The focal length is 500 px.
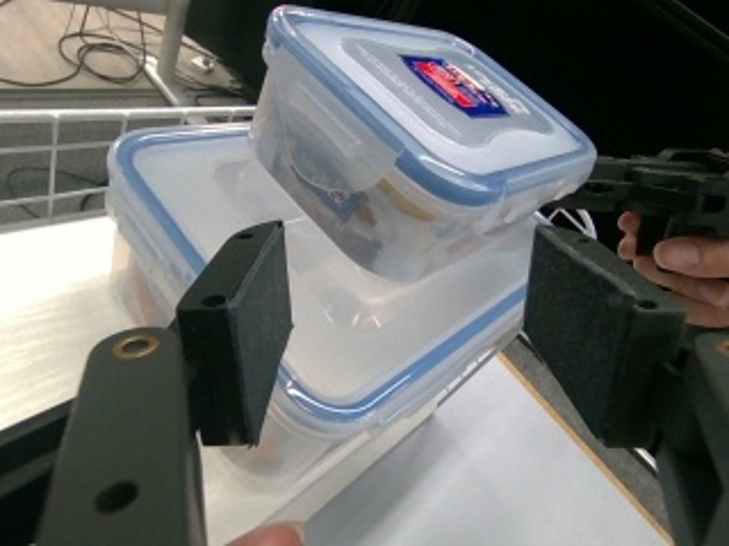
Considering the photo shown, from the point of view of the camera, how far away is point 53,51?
5.554 ft

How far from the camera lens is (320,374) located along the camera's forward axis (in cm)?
13.8

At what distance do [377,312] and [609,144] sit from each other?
1.109m

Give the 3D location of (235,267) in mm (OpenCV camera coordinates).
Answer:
(-23, -1, 90)

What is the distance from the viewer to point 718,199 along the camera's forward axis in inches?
8.05

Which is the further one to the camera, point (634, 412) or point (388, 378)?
point (388, 378)

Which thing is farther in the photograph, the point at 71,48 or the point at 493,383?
the point at 71,48

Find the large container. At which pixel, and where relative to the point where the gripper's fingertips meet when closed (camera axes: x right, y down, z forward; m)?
(349, 342), offset (-0.012, 0.026, 0.043)

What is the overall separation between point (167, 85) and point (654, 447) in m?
2.033

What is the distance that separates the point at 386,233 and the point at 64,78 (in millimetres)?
1882

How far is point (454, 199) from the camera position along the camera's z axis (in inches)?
5.07

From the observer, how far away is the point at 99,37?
1.854m

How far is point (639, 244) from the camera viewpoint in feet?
0.857

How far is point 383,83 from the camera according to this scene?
14.6cm

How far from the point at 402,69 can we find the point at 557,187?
2.65 inches

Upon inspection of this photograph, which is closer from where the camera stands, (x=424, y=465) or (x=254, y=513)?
(x=254, y=513)

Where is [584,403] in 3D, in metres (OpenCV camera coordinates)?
(0.040, 0.024, 0.088)

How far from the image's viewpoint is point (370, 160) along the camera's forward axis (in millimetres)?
136
